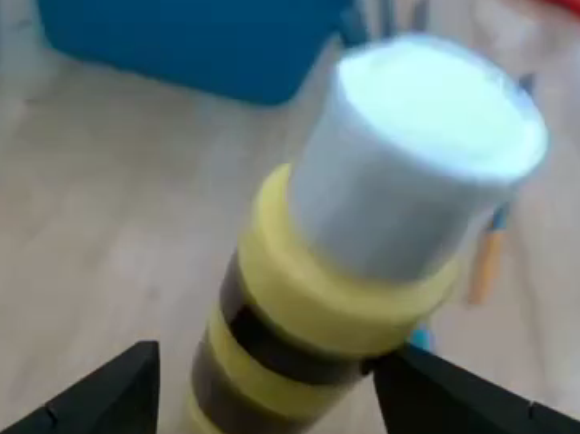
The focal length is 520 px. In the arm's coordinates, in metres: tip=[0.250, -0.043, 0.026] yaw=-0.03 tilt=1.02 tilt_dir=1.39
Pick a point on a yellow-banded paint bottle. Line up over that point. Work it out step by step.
Yellow-banded paint bottle: pixel (342, 317)
Going straight down, the gripper lands at: (263, 356)
Error right in the image ~ 0.001 m
Error up in the image ~ -0.010 m, ignoring height (the point only appears above the landing spot because of the viewpoint)
Image right, in the arm's axes = (cos(yaw), sin(yaw)) = (cos(-0.03), sin(-0.03)) = (1.000, -0.030)
Image up, in the arm's axes = (-sin(yaw), cos(yaw)) = (0.030, 1.000)
Move = error right * image right + error up * image up = 0.001 * (1.000, -0.030) + (-0.010) * (0.030, 1.000) = (0.001, -0.010) m
New position = tip + move = (0.250, -0.043) + (0.001, -0.010) = (0.251, -0.053) m
Distance to move = sqrt(0.001**2 + (-0.010)**2) = 0.010 m
Already lined up (within 0.02 m)? 0.010 < 0.02, so yes
